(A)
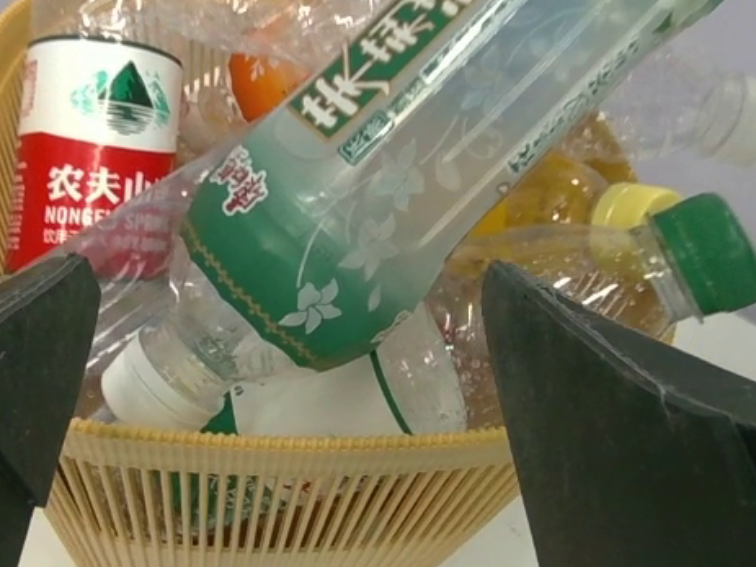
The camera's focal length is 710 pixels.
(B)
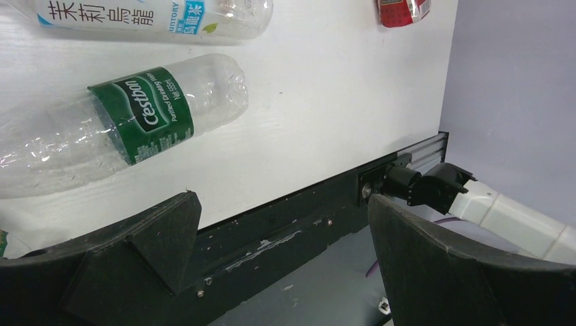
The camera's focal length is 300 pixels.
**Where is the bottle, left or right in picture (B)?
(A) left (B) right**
A

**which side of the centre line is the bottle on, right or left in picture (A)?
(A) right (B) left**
B

